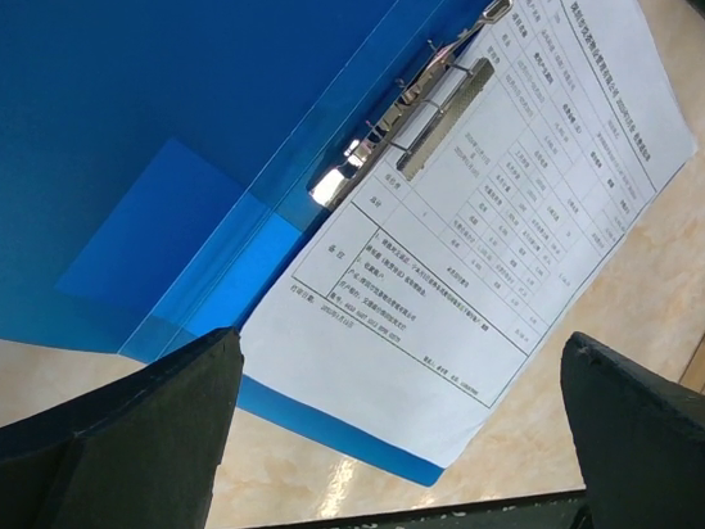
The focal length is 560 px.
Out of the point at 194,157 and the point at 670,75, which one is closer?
the point at 194,157

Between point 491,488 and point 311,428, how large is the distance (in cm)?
21.1

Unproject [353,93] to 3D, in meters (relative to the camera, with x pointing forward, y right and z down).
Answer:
(0.260, 0.001, -0.080)

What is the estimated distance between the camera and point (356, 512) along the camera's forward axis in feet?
1.272

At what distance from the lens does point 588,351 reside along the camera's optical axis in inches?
4.86

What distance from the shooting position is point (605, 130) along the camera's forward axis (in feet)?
1.136

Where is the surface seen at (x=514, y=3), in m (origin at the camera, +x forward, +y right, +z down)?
(0.277, 0.082, -0.133)

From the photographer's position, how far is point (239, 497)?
0.331 metres

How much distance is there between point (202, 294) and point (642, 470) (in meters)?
0.211

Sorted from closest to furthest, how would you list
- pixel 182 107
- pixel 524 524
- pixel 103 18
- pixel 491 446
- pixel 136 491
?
1. pixel 136 491
2. pixel 103 18
3. pixel 182 107
4. pixel 491 446
5. pixel 524 524

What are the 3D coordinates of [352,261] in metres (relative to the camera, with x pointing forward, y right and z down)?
(0.296, 0.000, -0.002)

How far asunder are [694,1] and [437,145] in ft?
0.622

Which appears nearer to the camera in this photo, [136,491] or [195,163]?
[136,491]

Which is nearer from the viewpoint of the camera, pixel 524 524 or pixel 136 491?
pixel 136 491

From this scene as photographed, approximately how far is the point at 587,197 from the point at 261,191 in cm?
22.6

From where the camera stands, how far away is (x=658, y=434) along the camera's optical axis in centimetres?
8.7

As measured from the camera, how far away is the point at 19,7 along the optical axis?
0.638ft

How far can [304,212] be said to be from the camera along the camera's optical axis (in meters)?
0.273

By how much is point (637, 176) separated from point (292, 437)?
0.959 ft

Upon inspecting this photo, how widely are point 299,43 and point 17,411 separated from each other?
20.1 centimetres

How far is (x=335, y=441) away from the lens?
345 mm

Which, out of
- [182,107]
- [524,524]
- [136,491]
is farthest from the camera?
[524,524]

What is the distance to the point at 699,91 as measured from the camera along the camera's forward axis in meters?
0.379
